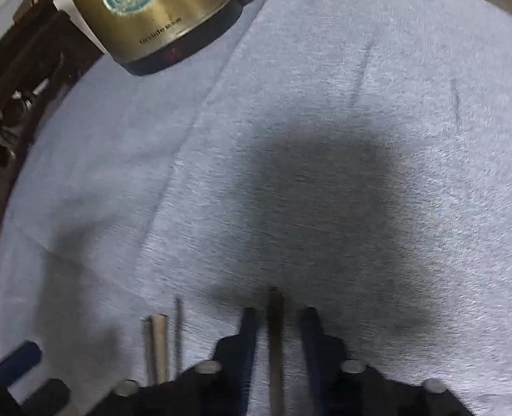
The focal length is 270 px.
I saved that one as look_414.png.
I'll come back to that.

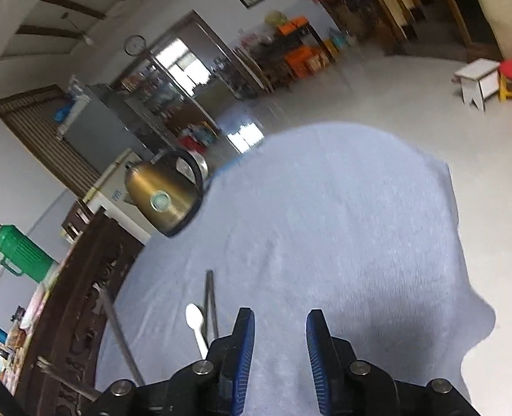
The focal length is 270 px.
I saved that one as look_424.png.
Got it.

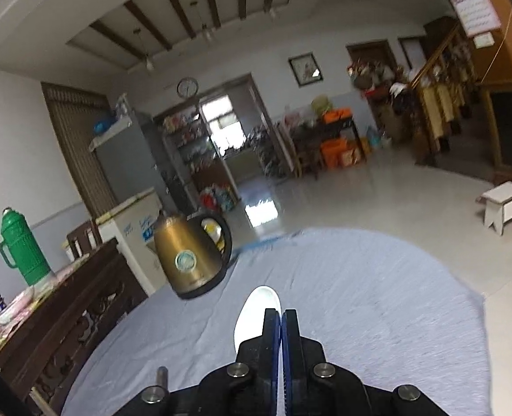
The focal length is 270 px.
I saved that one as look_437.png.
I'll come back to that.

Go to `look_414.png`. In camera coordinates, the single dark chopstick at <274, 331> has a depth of 4.7 in.
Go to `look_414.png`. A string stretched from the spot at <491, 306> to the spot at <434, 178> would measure 2.8 in.
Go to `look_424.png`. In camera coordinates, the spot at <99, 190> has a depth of 66.4 in.
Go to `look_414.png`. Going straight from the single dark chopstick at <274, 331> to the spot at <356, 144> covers 4.2 in.
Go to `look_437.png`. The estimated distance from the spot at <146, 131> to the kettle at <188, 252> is 106.0 in.
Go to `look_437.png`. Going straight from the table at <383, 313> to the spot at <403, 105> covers 112.5 in.
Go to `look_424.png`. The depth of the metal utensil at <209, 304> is 15.9 in.
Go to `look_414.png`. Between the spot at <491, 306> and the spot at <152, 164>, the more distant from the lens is the spot at <152, 164>.
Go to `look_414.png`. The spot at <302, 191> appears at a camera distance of 5.5 in.
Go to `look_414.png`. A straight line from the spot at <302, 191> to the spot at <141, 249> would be 4.2 in long.
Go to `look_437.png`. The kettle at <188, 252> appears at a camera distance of 25.2 in.
